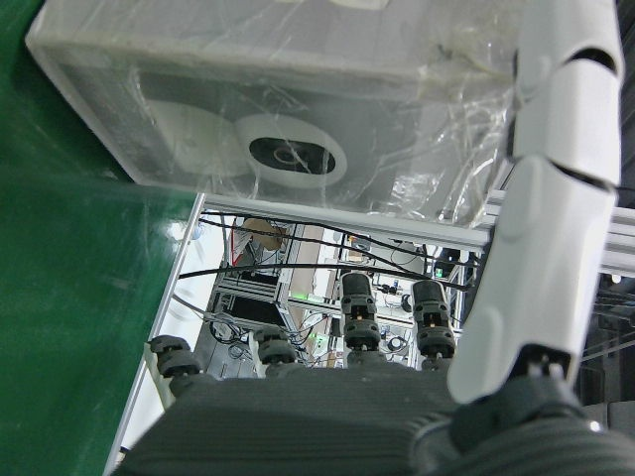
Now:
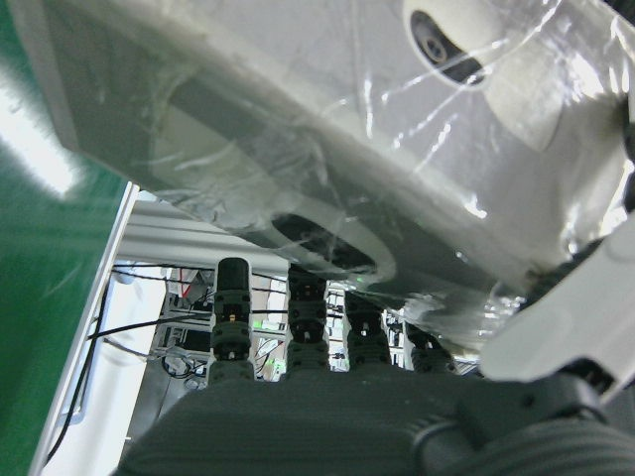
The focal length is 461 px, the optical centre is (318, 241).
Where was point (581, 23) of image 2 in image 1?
out of view
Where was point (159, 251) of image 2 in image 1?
[238, 200]
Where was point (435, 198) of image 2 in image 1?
moved
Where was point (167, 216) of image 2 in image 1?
hidden
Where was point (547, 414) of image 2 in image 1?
on the gripper
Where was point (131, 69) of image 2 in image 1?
moved
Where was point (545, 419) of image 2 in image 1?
on the gripper
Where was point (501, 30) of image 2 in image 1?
out of view
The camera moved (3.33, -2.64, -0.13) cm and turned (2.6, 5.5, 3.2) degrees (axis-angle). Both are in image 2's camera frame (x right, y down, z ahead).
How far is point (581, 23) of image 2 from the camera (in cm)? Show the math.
Same point in image 1: out of view, so can't triangulate
Depth by eye ~ 10.5 cm
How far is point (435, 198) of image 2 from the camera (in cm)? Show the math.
Same point in image 1: it moved, so can't triangulate
Depth by eye ~ 8.9 cm
